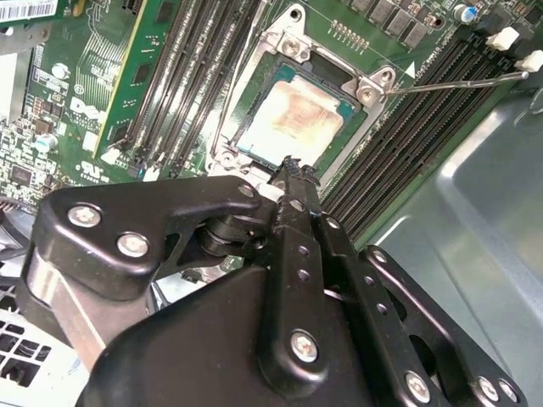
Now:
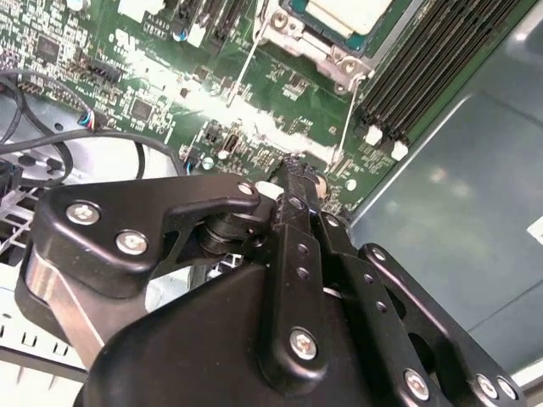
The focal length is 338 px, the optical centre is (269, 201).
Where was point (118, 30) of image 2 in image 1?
[83, 162]
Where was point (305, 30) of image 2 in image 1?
[252, 164]
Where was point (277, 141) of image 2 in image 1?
hidden
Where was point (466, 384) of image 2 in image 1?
on the gripper
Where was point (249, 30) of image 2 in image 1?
[202, 162]
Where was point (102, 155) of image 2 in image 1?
hidden
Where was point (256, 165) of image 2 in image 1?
hidden
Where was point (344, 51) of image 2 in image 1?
hidden
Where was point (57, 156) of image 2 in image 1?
hidden
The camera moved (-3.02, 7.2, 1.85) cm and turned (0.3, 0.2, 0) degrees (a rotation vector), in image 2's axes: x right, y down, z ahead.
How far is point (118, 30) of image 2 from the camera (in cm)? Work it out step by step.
Match in image 1: (83, 162)
Lens distortion: small
With the camera's turn undone = (83, 162) rotated by (-0.3, -0.2, 0) degrees = (82, 164)
Disparity in y = 164 − 30 = 134 px
Pixels from centre = 164 − 201 = -37 px
Depth = (focal length × move down − pixels from centre × move ahead) ÷ disparity = (338 × 7.2 − (-37) × 1.85) ÷ 134 = (2433.6 − (-68.45)) ÷ 134 = 2502.05 ÷ 134 = 18.7 cm
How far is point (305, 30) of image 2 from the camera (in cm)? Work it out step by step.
Match in image 1: (252, 164)
Lens distortion: small
With the camera's turn undone = (252, 164) rotated by (-0.3, -0.2, 0) degrees = (251, 166)
Disparity in y = 166 − 30 = 136 px
Pixels from centre = 166 − 201 = -35 px
Depth = (focal length × move down − pixels from centre × move ahead) ÷ disparity = (338 × 7.2 − (-35) × 1.85) ÷ 136 = (2433.6 − (-64.75)) ÷ 136 = 2498.35 ÷ 136 = 18.4 cm
